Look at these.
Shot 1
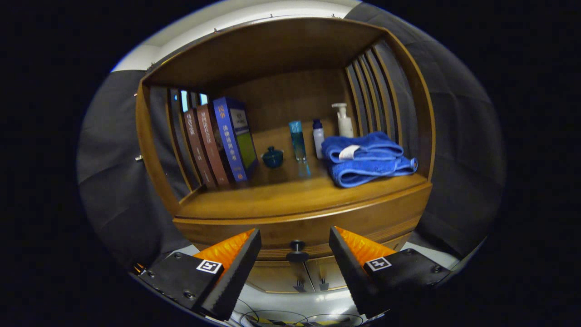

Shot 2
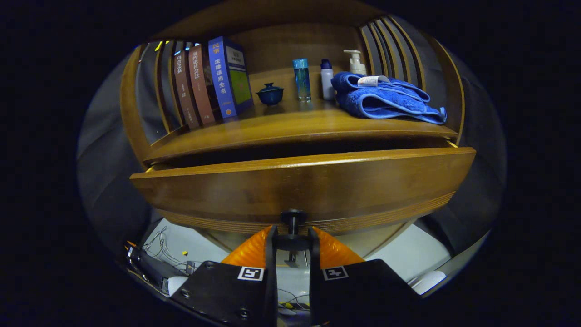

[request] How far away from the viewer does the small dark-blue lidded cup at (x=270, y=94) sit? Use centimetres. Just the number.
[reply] 33
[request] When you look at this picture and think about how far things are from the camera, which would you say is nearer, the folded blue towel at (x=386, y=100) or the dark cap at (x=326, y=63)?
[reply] folded blue towel
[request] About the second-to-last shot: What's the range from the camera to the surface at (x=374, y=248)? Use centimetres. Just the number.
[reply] 8
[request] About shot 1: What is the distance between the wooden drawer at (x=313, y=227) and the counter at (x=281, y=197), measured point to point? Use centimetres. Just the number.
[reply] 10
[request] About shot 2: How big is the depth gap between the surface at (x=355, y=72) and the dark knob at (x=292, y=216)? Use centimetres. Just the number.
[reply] 18
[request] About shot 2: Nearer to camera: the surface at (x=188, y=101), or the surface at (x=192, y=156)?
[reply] surface at (x=192, y=156)
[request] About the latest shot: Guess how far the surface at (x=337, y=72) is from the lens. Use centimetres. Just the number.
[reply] 38
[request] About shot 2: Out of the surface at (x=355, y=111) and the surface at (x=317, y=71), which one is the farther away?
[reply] surface at (x=317, y=71)
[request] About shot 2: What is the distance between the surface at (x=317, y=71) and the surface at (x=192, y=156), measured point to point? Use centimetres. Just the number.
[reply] 46
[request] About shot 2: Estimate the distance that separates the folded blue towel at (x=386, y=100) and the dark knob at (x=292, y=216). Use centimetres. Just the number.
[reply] 20
